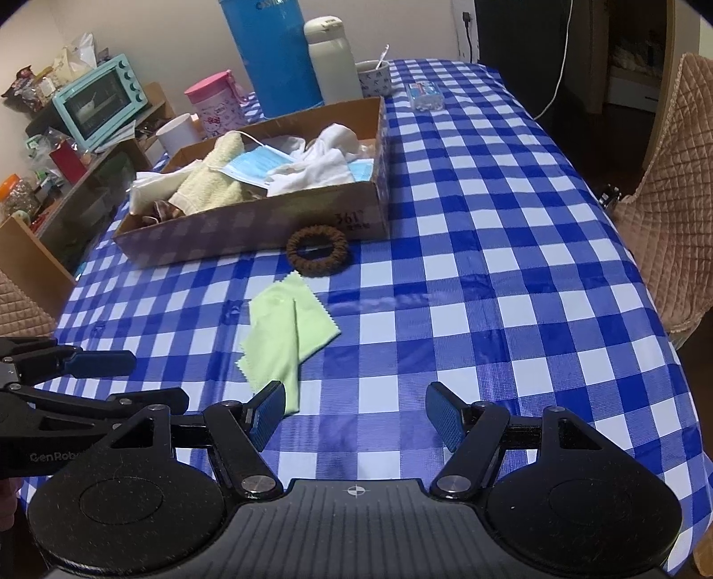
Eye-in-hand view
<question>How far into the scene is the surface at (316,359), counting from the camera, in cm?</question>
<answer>25.2 centimetres</answer>
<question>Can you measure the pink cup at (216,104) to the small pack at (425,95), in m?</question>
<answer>0.373 metres</answer>
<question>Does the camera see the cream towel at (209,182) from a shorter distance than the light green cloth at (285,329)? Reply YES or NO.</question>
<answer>NO</answer>
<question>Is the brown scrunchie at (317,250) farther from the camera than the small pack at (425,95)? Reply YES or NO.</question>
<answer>NO</answer>
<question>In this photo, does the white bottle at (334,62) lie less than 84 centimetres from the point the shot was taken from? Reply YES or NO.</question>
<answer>YES</answer>
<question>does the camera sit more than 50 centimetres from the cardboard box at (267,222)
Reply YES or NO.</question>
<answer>NO</answer>
